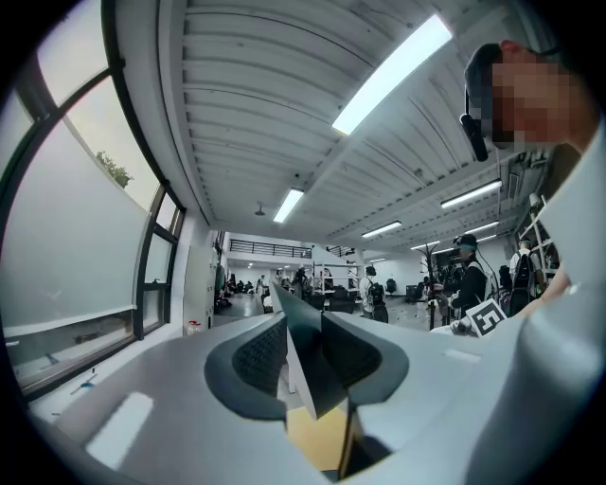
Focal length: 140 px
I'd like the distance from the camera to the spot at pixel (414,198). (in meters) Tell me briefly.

Close to 2.3 m.

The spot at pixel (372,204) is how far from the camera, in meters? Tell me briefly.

Close to 2.9 m.

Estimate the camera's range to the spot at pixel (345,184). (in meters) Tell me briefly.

The spot at pixel (345,184) sits about 2.3 m away.

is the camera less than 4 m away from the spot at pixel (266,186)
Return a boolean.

True

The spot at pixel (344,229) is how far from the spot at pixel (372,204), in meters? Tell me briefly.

Straight line: 1.5 m.

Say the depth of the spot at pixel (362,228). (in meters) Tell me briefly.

It's about 3.8 m away.

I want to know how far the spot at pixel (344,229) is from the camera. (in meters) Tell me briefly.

Around 4.3 m.

